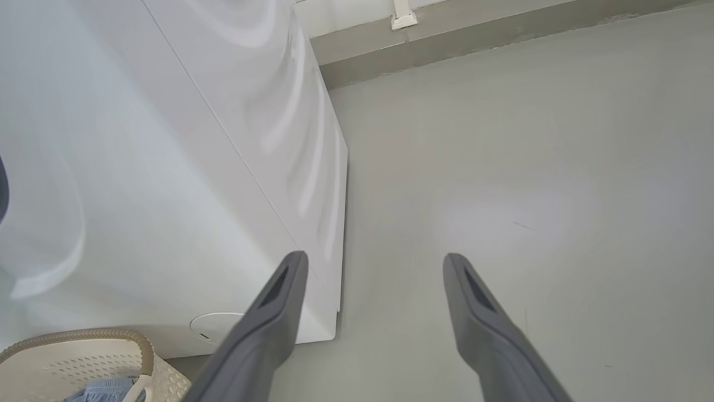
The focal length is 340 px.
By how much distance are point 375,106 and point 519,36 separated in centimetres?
41.5

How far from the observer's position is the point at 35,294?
362mm

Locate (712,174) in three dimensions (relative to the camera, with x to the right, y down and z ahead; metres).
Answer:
(0.495, -0.037, 0.459)

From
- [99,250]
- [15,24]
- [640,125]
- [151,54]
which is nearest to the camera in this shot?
[15,24]

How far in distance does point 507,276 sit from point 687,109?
1.490 ft

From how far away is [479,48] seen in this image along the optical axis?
2.962ft

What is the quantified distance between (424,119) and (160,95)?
2.038 ft

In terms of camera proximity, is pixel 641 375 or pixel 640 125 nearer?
pixel 641 375

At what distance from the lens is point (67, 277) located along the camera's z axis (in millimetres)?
334

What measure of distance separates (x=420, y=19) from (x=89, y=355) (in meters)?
1.04

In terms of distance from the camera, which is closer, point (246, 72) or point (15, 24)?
point (15, 24)

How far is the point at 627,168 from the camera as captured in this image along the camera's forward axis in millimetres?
511

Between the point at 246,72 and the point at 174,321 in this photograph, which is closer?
the point at 246,72

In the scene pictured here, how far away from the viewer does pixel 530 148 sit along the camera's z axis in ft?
1.98

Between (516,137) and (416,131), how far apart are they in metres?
0.20

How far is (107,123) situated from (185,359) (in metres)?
0.39

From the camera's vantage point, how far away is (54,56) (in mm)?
183

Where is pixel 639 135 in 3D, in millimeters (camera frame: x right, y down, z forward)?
(459, -106, 548)

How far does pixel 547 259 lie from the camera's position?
44.6 centimetres

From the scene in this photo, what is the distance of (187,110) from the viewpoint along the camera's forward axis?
0.773 feet

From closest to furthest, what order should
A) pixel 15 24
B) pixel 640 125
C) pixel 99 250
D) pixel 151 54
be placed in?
1. pixel 15 24
2. pixel 151 54
3. pixel 99 250
4. pixel 640 125

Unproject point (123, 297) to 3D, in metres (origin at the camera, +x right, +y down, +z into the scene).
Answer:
(-0.242, 0.101, 0.361)

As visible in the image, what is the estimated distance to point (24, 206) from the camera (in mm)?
292
